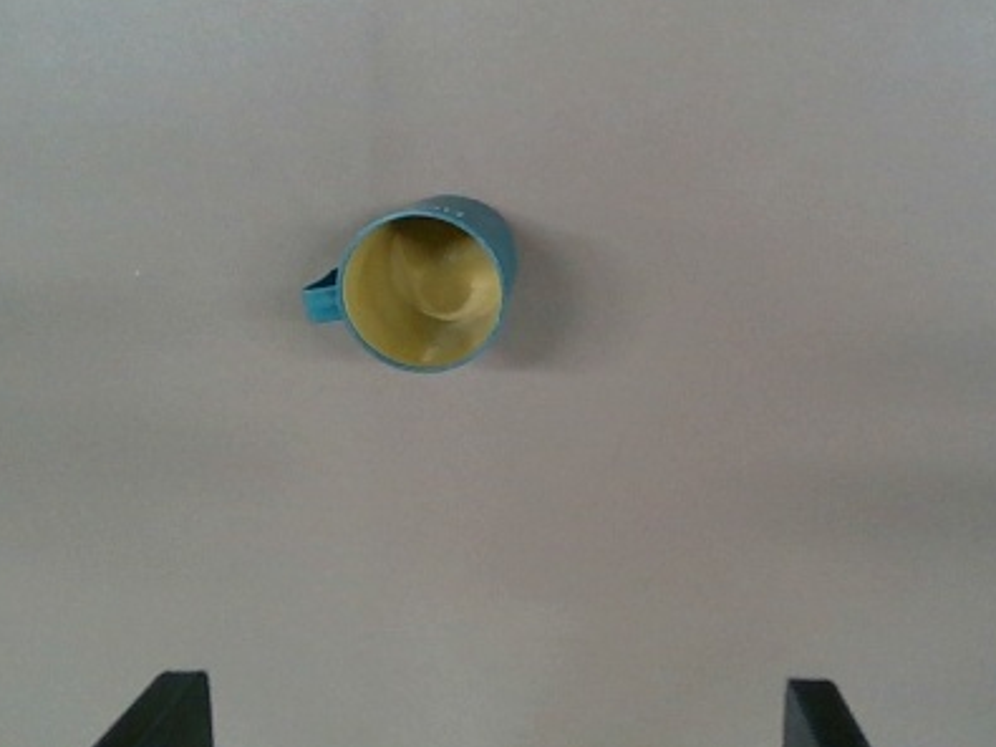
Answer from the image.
Centering the tool tip on the cup at (422, 283) calls for a sideways translation of 7.2 centimetres left.
In this camera frame, the fingers aim at the cup at (422, 283) once they move up.
Moving straight along its axis, the tool tip reaches the level of the cup at (422, 283) after 41.7 centimetres.
